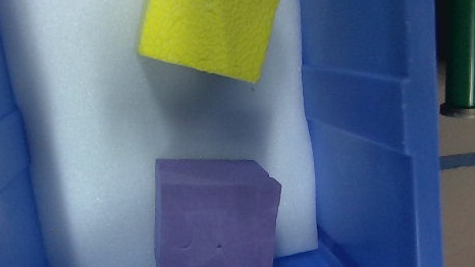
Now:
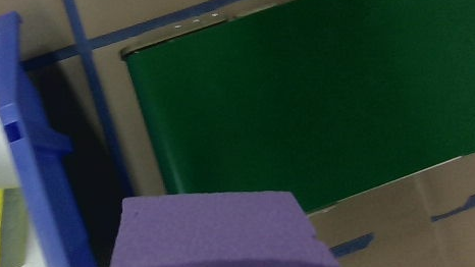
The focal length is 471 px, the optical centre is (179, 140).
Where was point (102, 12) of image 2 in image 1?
out of view
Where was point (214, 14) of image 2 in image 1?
out of view
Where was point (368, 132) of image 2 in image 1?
out of view
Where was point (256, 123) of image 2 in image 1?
out of view
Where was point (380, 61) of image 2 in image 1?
out of view
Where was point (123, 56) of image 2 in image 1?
out of view
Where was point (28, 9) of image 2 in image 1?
out of view
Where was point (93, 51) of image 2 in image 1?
out of view
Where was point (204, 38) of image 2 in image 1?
out of view
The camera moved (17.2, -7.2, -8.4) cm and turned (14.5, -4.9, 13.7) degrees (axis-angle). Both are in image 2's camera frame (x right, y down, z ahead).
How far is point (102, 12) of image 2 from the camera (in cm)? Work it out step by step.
Same point in image 1: out of view, so can't triangulate
Depth by eye ≈ 41.5 cm
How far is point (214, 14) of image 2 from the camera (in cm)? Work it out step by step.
Same point in image 1: out of view, so can't triangulate
Depth by eye ≈ 41.7 cm
